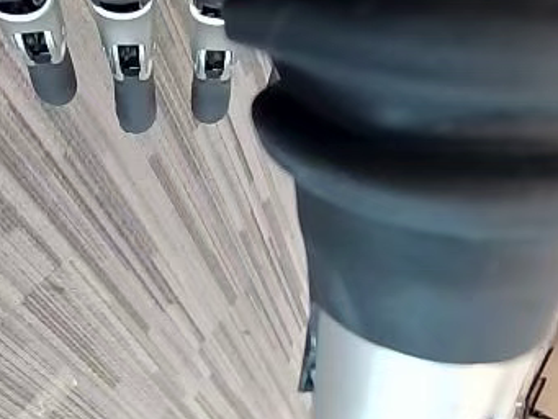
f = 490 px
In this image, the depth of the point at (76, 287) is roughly 71.5 centimetres.
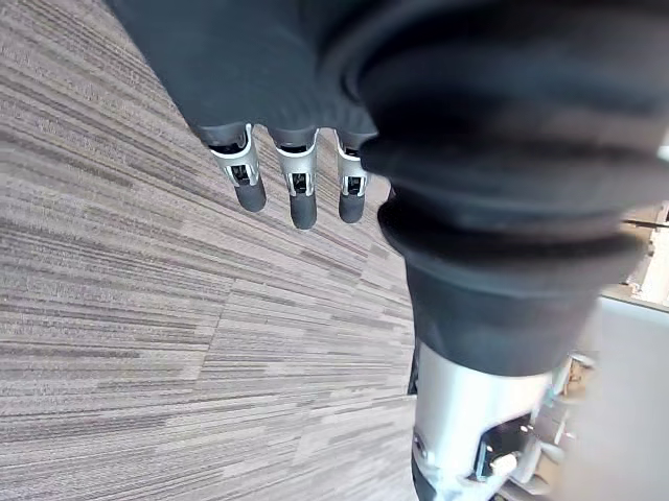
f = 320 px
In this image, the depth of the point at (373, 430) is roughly 131.4 centimetres.
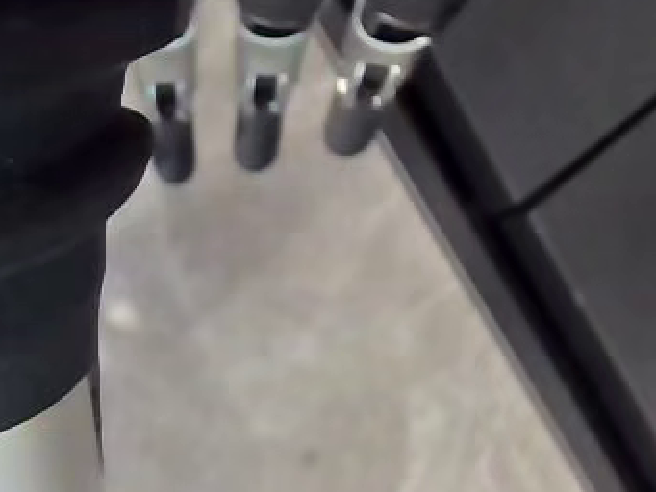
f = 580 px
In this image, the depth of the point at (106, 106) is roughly 5.6 centimetres.
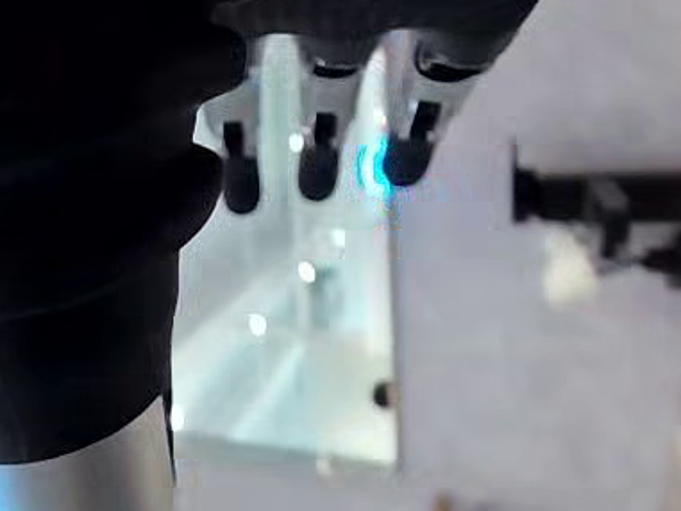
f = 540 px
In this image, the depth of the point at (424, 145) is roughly 14.7 centimetres.
